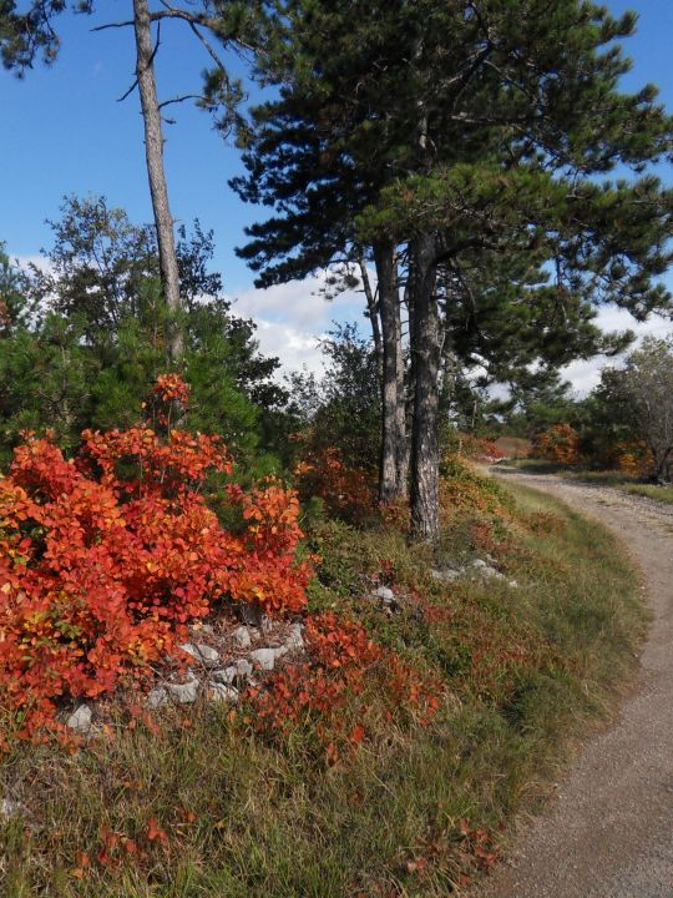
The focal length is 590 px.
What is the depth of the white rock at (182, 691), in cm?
512.5
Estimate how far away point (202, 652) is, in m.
5.656
